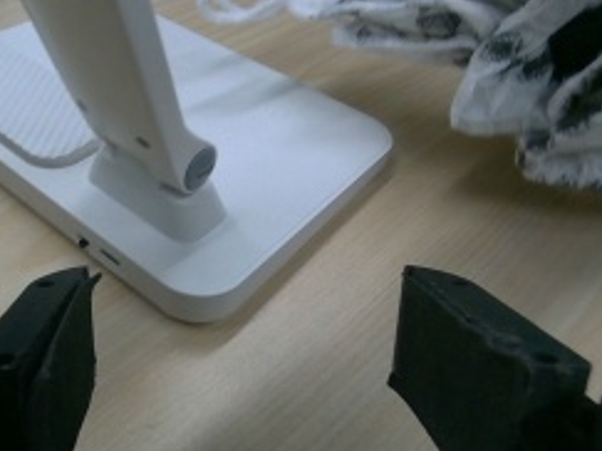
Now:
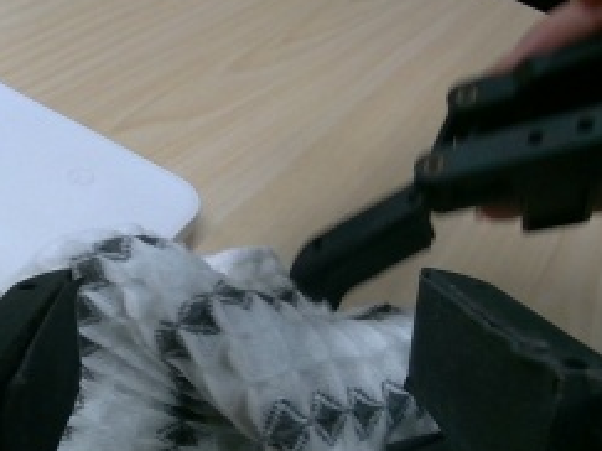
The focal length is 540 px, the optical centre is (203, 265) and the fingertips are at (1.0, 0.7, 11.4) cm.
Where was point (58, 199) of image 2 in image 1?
[259, 130]
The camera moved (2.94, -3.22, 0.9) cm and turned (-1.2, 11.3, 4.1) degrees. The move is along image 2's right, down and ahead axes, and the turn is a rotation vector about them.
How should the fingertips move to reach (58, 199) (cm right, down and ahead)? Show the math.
Same point in image 1: (259, 130)
Lens distortion: small
Without the rotation = (259, 130) rotated by (1.2, -11.3, -4.1) degrees = (142, 118)
Shift in x = 142 − 58 = 84 px
Pixels from centre = 142 − 203 = -61 px
Depth = (focal length × move right − pixels from centre × move ahead) / shift = (540 × 2.94 − (-61) × 0.9) / 84 = (1587.6 − (-54.9)) / 84 = 1642.5 / 84 = 19.6 cm
Right of the camera = (x − centre x) × depth / focal length = (58 − 203) × 19.6 / 540 = -5.3 cm
Down from the camera = (y − centre y) × depth / focal length = (199 − 265) × 19.6 / 540 = -2.4 cm
From the fingertips = (right, down, depth) − fingertips = (-5.3, -2.4, 19.6) − (1.0, 0.7, 11.4) = (-6.3, -3.1, 8.2) cm
Between the fingers? no
